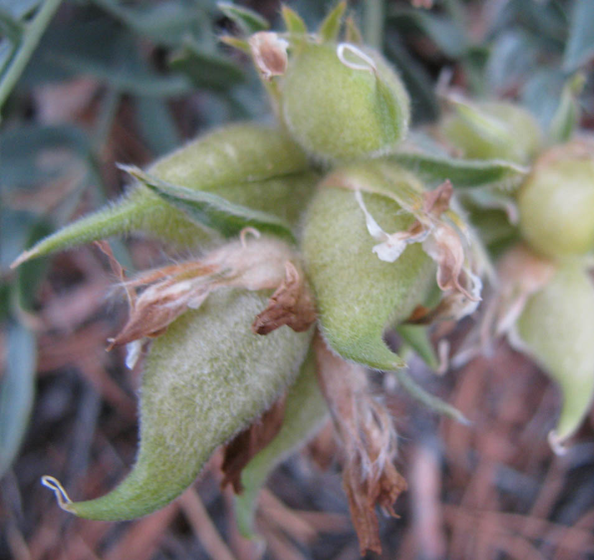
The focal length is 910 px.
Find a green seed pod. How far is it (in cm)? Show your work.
Location: (209, 170)
Endpoints: (17, 262), (304, 155)
Size in pixels = sqrt((304 - 17)**2 + (262 - 155)**2) = 306 px
True size ~ 2.1 cm
Depth = focal length * true size / size in pixels = 910 * 2.1 / 306 = 6.2 cm
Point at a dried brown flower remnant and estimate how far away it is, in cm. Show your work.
Location: (360, 442)
Endpoints: (317, 334), (381, 550)
Size in pixels = sqrt((381 - 317)**2 + (550 - 334)**2) = 225 px
True size ~ 1.5 cm
Depth = focal length * true size / size in pixels = 910 * 1.5 / 225 = 6.1 cm
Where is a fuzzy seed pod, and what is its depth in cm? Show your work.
Location: (197, 399)
Endpoints: (104, 518), (268, 294)
Size in pixels = sqrt((268 - 104)**2 + (518 - 294)**2) = 278 px
True size ~ 1.7 cm
Depth = focal length * true size / size in pixels = 910 * 1.7 / 278 = 5.6 cm
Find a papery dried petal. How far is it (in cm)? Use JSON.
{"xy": [287, 305], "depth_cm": 5.6}
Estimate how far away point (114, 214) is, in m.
0.06
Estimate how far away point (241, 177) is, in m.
0.06
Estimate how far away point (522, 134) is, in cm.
8.0
